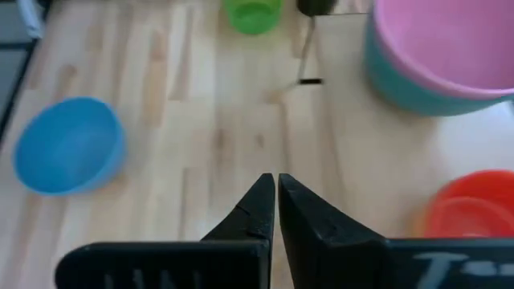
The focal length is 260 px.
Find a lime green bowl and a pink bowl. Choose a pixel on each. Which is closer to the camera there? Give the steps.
Lime green bowl: at (254, 14), depth ~ 49.6 cm
Pink bowl: at (445, 39), depth ~ 27.4 cm
Comparison: 27.4 < 49.6
Answer: pink bowl
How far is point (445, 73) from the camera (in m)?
0.268
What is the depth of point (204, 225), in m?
0.387
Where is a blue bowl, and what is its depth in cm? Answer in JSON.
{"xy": [68, 156], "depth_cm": 42.4}
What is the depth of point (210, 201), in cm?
40.1
